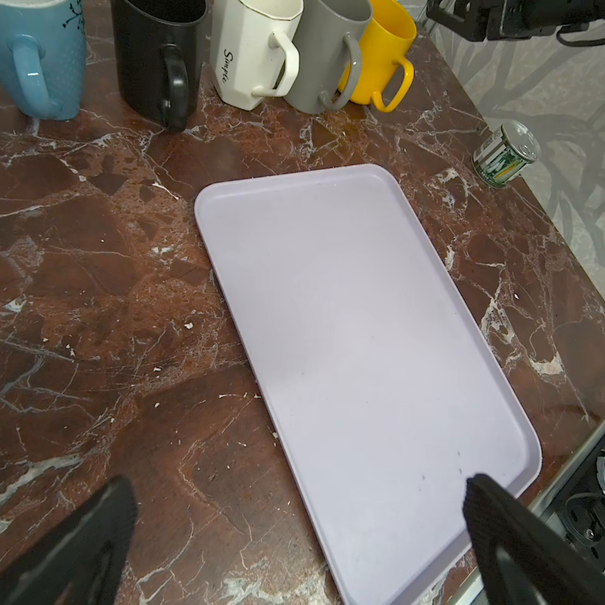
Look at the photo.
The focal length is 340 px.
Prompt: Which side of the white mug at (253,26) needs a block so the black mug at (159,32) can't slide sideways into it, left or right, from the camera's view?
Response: Left

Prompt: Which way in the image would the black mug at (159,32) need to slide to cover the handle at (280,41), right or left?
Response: Right

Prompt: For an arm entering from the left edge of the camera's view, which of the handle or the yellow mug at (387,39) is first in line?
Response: The handle

